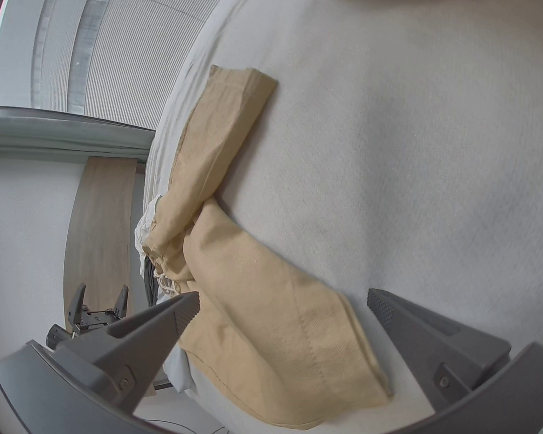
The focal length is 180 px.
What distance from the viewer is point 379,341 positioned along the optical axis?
2.75 inches

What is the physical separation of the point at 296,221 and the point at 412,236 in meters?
0.069

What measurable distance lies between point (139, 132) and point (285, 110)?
1.390m

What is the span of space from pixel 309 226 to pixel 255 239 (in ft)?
0.174

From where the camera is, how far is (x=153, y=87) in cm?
87.7

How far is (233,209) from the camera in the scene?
18.0 cm

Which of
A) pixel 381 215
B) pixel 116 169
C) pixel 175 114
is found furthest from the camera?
pixel 116 169

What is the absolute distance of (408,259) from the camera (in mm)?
65

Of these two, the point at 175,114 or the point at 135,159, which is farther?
the point at 135,159

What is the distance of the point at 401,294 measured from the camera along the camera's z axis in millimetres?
66

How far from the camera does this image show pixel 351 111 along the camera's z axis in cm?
8.2

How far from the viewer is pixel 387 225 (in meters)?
0.072

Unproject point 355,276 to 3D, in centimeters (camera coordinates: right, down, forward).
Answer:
(4.2, 3.1, 8.4)

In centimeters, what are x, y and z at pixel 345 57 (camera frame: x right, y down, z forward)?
(4.4, -9.5, 7.9)

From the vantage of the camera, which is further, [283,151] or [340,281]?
[283,151]

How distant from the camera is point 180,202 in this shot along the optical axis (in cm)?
18.5

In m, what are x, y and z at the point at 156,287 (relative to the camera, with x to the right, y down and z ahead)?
(-0.337, 0.209, 0.468)

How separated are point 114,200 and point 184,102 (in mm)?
980

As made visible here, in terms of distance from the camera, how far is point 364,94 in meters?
0.075

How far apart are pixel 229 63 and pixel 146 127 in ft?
4.228

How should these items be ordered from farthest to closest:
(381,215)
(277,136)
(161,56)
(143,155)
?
1. (143,155)
2. (161,56)
3. (277,136)
4. (381,215)

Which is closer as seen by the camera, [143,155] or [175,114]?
[175,114]

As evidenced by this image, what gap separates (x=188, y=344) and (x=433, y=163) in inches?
16.33
